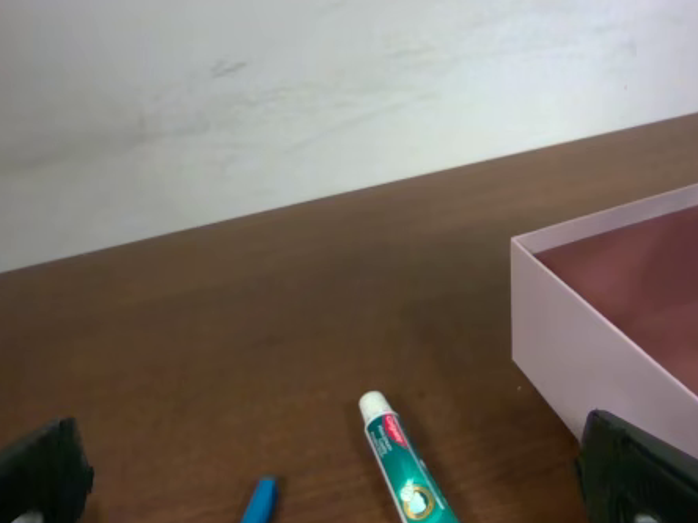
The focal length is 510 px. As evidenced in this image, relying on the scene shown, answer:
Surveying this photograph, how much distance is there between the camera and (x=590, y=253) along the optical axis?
0.30 metres

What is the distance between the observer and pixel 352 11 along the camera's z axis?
518 mm

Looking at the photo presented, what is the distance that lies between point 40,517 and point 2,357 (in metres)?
0.45

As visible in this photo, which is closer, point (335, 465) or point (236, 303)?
point (335, 465)

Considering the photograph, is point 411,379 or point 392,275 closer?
point 411,379

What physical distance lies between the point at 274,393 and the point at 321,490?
8.7 cm

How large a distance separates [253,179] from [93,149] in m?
0.17

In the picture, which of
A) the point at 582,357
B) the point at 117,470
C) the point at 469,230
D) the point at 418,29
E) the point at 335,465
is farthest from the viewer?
the point at 418,29

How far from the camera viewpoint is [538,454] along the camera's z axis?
10.80 inches

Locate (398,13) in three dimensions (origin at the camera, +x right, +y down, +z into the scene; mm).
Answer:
(51, -256, 526)

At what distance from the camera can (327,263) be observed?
484mm

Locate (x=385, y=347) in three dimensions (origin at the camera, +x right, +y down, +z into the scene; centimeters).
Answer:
(2.6, 6.2, 36.9)

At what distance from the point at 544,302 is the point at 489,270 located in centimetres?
15.7

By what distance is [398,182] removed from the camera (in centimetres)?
61.5

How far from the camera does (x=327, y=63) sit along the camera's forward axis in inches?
21.23

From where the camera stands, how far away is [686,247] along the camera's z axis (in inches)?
12.58

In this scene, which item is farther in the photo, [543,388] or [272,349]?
[272,349]

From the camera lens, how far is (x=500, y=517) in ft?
0.82

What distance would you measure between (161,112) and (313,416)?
1.240 ft

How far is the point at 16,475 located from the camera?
0.241 feet

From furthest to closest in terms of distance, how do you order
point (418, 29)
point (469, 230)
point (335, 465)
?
point (418, 29), point (469, 230), point (335, 465)

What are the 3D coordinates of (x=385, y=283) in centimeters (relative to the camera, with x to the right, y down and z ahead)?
(3.1, 1.9, 43.9)

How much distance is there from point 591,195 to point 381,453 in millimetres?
362
